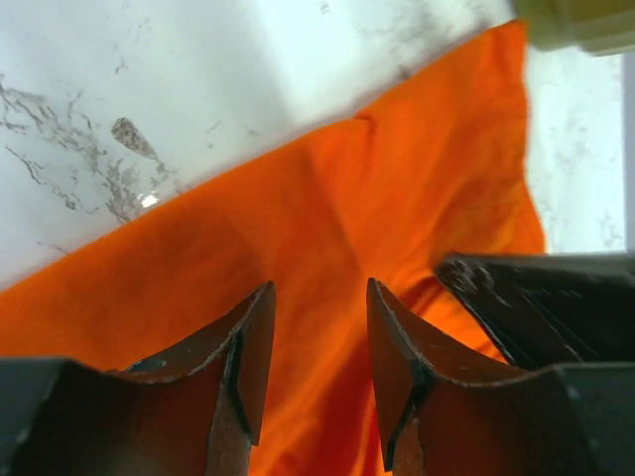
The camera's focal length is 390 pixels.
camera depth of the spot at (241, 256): 14.3 centimeters
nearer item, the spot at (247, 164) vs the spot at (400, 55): The spot at (247, 164)
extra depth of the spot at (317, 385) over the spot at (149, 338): 3.6 centimeters
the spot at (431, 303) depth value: 19.3 centimeters
